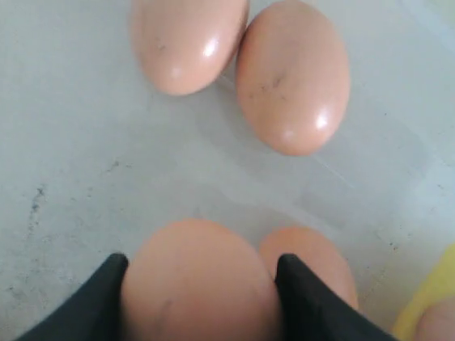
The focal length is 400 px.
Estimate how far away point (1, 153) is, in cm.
16.7
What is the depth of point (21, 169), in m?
0.17
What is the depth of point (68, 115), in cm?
16.9
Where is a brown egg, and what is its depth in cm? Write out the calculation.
Position in the image: (292, 68)
Endpoints: (236, 77), (349, 77)
Apparent size = 349 − 236 = 113 px
Physical size ≈ 3.9 cm
Distance = focal length × physical size / apparent size = 400 × 3.9 / 113 = 13.8 cm
